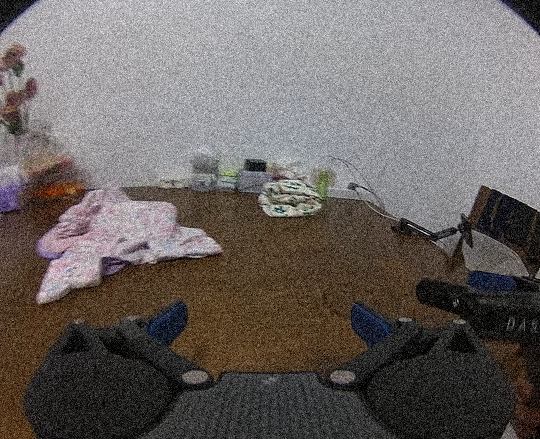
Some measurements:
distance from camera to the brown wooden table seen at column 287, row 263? 15.0 inches
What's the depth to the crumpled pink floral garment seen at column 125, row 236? 13.9 inches
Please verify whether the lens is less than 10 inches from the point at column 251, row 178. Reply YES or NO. NO
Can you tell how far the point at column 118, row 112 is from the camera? 24.8 inches
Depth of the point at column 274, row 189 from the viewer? 23.8 inches
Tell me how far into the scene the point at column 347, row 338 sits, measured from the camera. 9.7 inches
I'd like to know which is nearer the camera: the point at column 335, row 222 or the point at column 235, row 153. the point at column 335, row 222
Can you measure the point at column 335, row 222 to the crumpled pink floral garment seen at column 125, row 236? 17.8 inches
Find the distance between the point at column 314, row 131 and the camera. 29.9 inches
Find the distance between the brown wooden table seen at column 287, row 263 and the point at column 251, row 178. 16.8 inches
